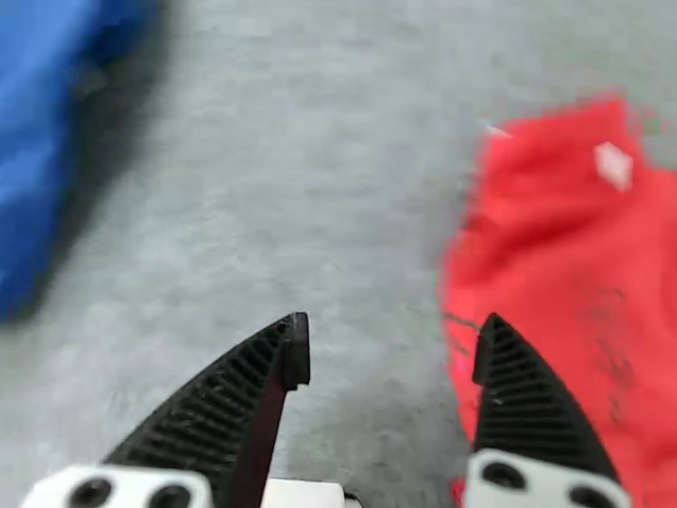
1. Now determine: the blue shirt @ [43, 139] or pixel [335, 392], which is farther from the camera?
Pixel [335, 392].
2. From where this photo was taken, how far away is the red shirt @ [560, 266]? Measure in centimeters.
Around 24.1 cm.
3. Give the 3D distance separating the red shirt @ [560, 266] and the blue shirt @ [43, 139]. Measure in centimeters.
Around 25.1 cm.
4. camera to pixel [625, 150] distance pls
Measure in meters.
Around 0.246 m.
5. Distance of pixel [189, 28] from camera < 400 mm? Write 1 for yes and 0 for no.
1
